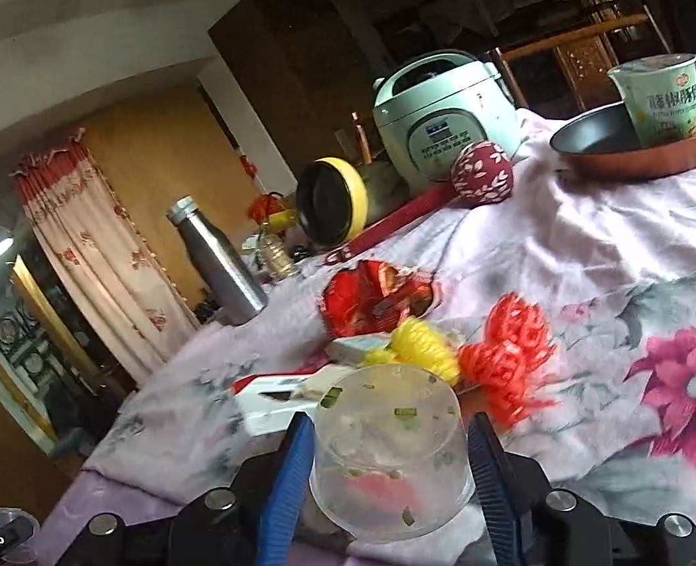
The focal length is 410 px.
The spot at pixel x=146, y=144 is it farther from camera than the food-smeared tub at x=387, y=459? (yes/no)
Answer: Yes
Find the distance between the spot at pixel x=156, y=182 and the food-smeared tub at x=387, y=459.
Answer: 245.7 centimetres
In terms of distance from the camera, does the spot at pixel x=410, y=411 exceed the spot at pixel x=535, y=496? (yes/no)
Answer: Yes
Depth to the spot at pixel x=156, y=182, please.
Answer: 218.1 centimetres
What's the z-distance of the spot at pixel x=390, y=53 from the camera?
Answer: 492.4 centimetres
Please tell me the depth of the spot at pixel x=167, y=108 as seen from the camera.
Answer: 234.2 centimetres
